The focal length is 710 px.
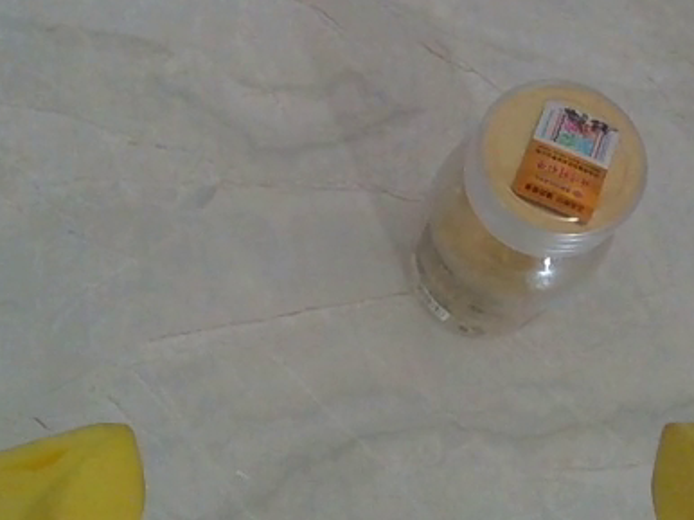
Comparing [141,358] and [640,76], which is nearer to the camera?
[141,358]

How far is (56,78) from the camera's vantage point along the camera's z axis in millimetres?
264

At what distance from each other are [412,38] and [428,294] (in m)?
0.11

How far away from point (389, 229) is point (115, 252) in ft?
0.31

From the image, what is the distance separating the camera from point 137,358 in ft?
0.78

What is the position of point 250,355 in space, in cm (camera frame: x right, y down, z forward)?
(-3.1, 3.1, 23.8)

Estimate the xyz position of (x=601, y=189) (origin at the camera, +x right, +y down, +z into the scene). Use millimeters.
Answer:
(56, -15, 152)

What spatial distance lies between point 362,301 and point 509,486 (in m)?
0.08

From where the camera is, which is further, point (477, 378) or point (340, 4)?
point (340, 4)

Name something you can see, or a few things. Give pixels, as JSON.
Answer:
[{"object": "small clear jar", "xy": [533, 211]}]

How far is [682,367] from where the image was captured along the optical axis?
0.788ft

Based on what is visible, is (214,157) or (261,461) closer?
(261,461)

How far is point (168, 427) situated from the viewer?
0.23 meters

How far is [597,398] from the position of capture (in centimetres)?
23.7

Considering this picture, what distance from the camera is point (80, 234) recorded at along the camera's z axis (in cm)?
24.8

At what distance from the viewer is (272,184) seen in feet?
0.84

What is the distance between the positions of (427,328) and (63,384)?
0.389 ft

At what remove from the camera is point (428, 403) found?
235 millimetres
